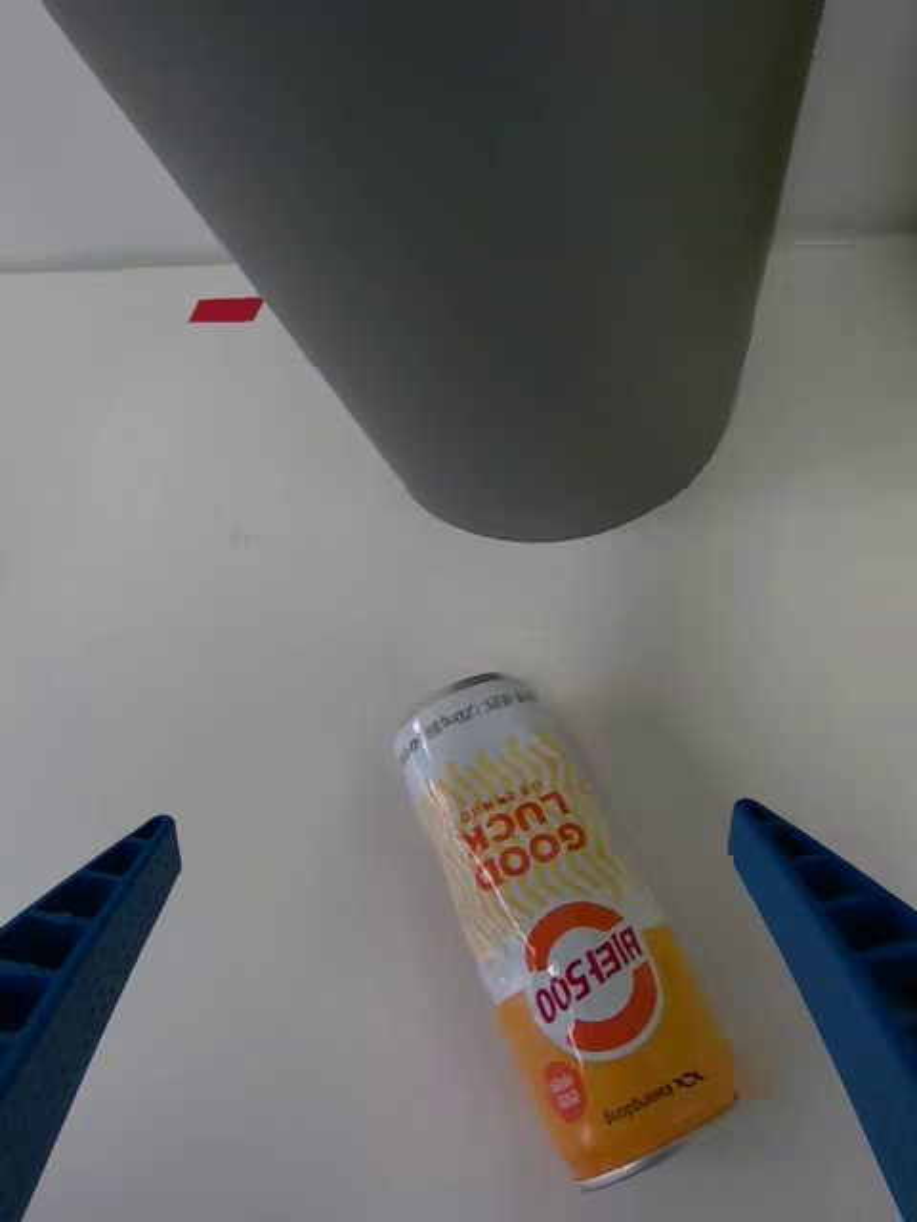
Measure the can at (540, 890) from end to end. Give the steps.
Actual size ≈ 13.0 cm
Edge pixels: (441, 692), (671, 1151)
Apparent size = √((671 − 441)² + (1151 − 692)²) = 513 px
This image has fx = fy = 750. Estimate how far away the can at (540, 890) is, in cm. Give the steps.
Depth = focal length × actual size ÷ apparent size = 750 × 13.0 ÷ 513 = 19.0 cm
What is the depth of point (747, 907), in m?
0.23
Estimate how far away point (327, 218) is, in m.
0.17
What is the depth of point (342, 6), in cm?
12.1
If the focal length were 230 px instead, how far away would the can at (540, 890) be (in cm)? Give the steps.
Depth = focal length × actual size ÷ apparent size = 230 × 13.0 ÷ 513 = 5.8 cm
